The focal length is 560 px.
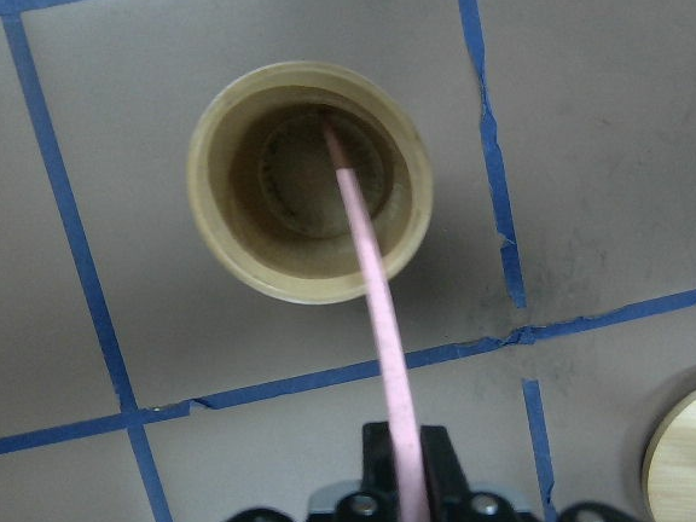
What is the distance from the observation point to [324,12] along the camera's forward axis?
298mm

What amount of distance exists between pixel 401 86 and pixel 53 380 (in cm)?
26.4

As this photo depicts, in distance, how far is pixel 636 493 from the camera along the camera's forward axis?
354 mm

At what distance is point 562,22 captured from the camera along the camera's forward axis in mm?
300

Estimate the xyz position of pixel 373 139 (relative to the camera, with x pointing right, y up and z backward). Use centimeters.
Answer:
(1.3, 6.0, -27.6)

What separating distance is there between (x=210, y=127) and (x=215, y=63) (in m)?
0.134

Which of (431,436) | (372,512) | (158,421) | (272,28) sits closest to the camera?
(372,512)

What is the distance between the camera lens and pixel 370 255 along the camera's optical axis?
18.5cm

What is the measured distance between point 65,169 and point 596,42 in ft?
0.988

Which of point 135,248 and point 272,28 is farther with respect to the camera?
point 135,248

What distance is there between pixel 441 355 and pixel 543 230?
0.095 m

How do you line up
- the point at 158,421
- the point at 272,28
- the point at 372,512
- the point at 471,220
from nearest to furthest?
the point at 372,512 < the point at 272,28 < the point at 471,220 < the point at 158,421

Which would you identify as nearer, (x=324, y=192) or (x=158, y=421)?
(x=324, y=192)

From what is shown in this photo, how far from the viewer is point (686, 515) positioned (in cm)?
34.3

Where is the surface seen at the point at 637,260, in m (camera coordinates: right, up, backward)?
(0.172, 0.000, -0.325)

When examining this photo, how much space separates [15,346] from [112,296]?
65 mm

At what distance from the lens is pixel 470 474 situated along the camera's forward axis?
1.151 ft

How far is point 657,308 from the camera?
0.331 m

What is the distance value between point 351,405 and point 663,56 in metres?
0.270

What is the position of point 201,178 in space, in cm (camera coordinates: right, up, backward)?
(-5.0, 2.8, -19.1)

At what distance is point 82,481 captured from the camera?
34.8cm

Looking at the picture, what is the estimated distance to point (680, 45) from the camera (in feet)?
0.992
